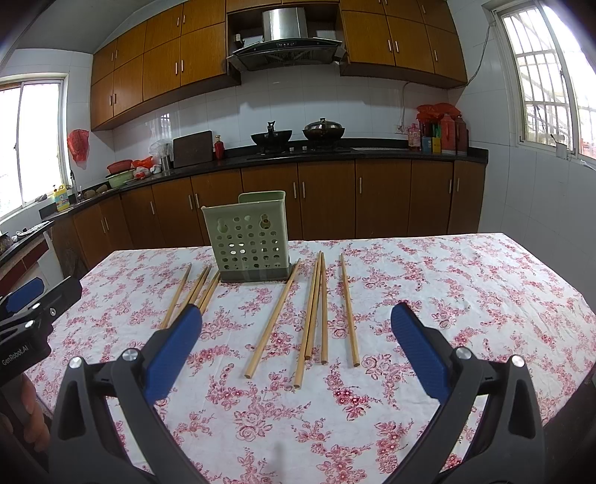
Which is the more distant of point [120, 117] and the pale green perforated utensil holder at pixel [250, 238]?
Point [120, 117] lies farther out.
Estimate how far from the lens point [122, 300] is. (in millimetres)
Roughly 338 millimetres.
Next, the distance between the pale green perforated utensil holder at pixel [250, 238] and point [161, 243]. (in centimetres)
Best guess: 166.2 centimetres.
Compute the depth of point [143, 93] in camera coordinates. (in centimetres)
Somewhere near 129.8 centimetres.
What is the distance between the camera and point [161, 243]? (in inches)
That's 64.9 inches.
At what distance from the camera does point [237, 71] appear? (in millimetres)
1482 millimetres or so.
